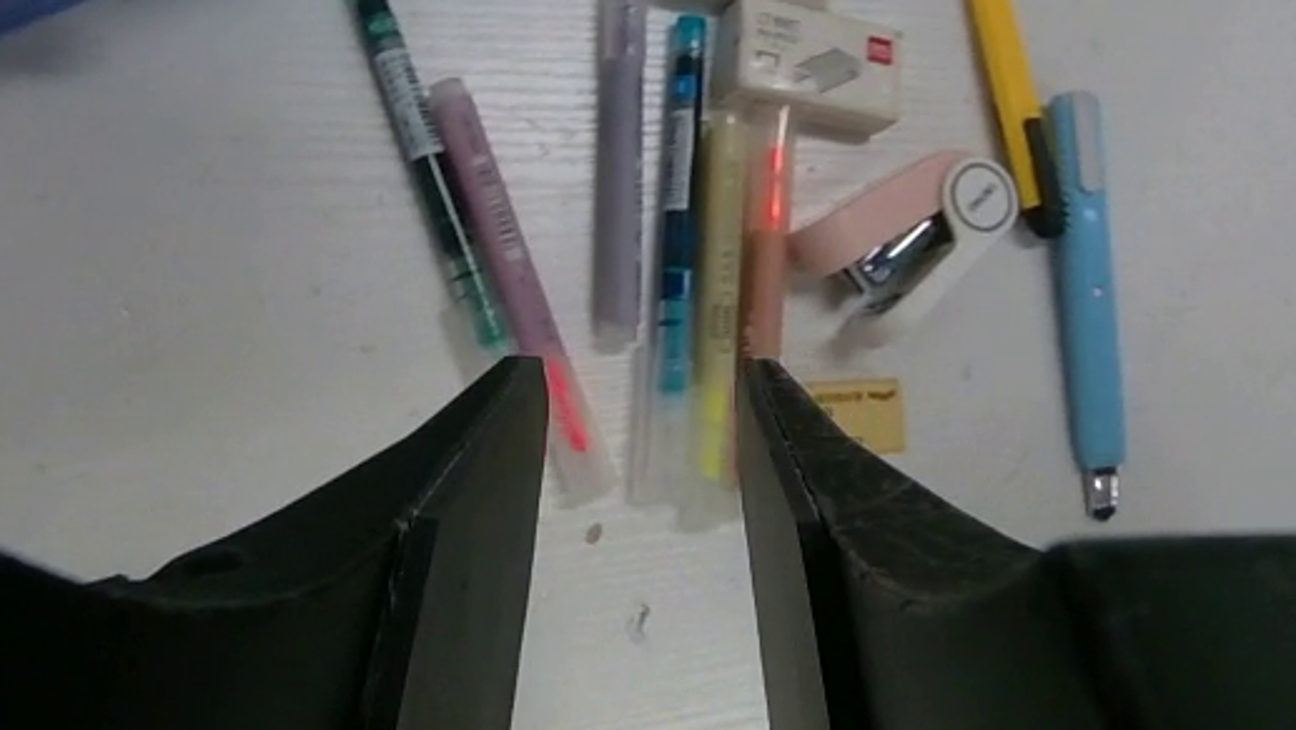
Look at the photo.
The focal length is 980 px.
Query: Looking at the picture, what's the actual width of the pink stapler?
[A] 4 cm
[B] 7 cm
Result: A
Query: what depth is the lilac pen at (582,462) at
[A] 9 cm
[B] 16 cm
[C] 27 cm
Result: C
Query: What is the length of the pink stapler at its widest or tallest, whichever is longer?
[A] 12 cm
[B] 6 cm
[C] 2 cm
[D] 3 cm
Result: B
Query: Please report the distance between the lens and the pink stapler.
[A] 16 cm
[B] 29 cm
Result: B
